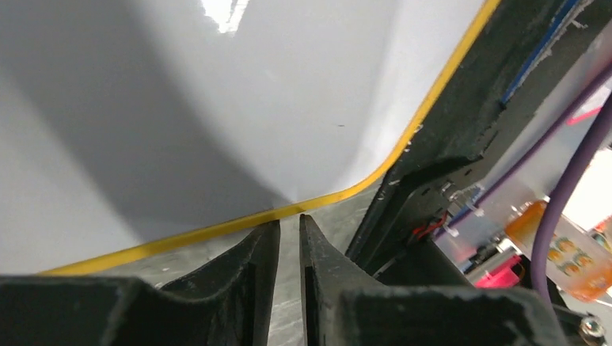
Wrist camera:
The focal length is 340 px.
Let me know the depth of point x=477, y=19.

12.2 cm

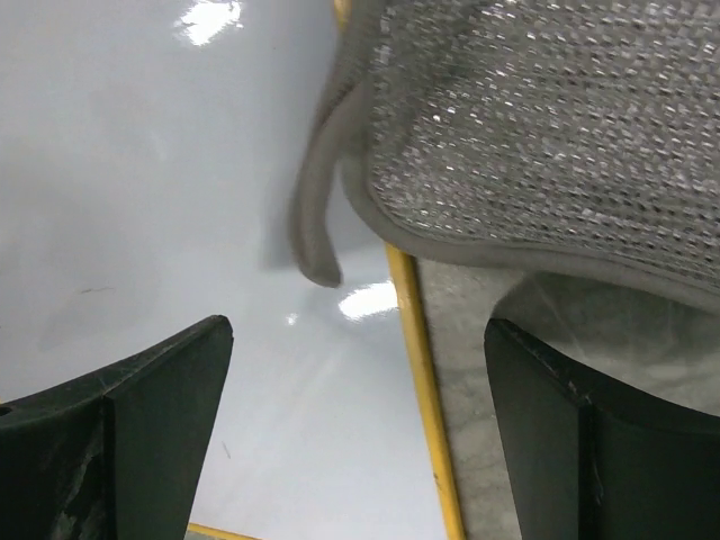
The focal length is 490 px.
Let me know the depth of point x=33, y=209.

20.7 cm

